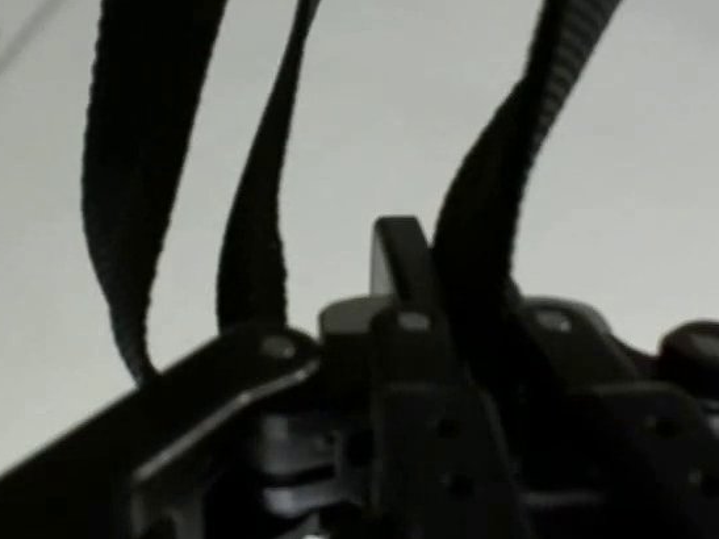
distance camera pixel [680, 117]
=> approx. 0.810 meters
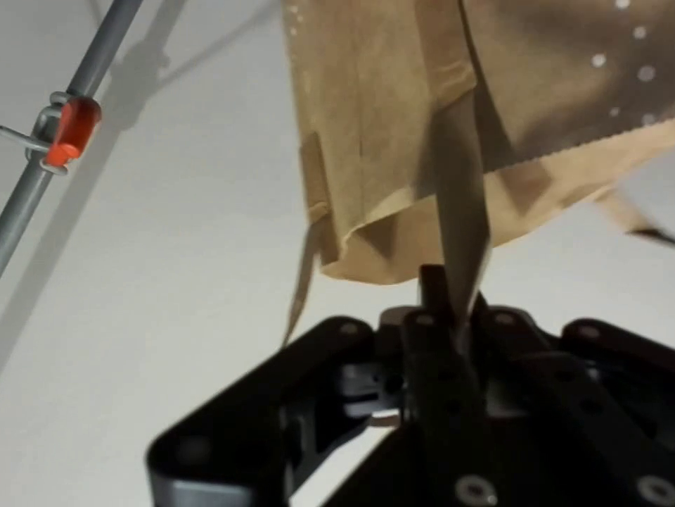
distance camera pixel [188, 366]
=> approx. 0.728 meters
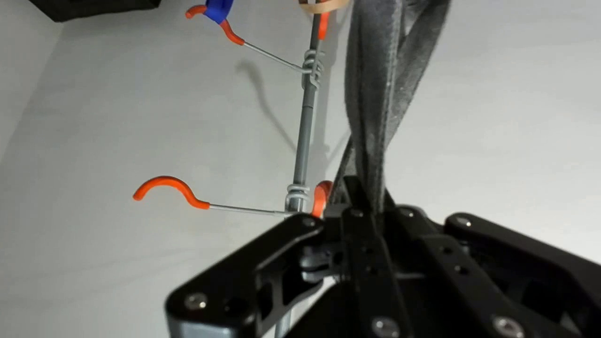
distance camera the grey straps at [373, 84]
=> approx. 0.135 meters
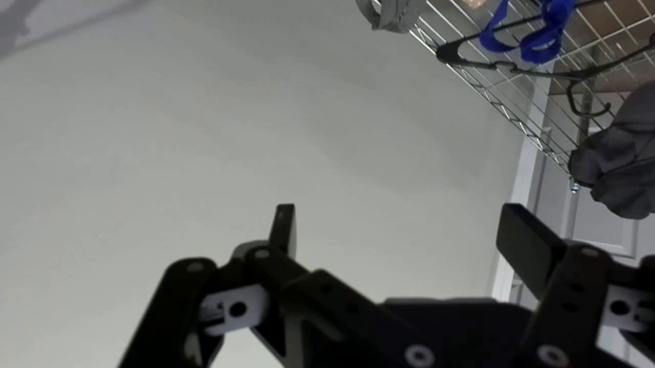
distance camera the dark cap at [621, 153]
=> approx. 0.664 meters
